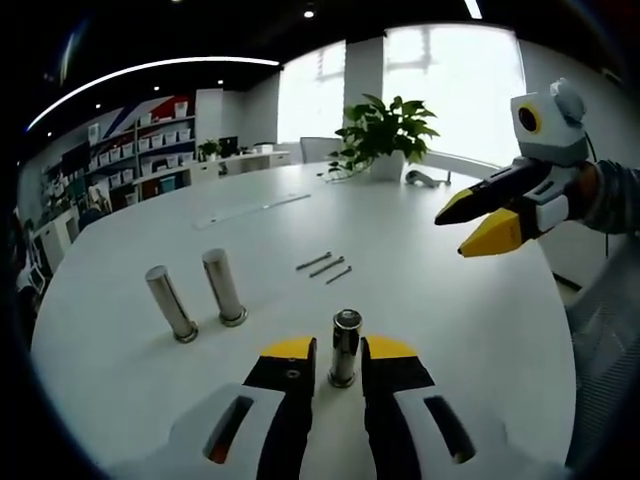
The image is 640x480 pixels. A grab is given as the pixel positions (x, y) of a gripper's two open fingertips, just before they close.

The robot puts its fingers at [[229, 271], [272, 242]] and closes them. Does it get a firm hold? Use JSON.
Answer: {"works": false, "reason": "misses"}

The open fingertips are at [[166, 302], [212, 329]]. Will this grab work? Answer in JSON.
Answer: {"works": false, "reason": "misses"}

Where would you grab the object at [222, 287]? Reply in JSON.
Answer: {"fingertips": [[204, 292], [241, 283]]}

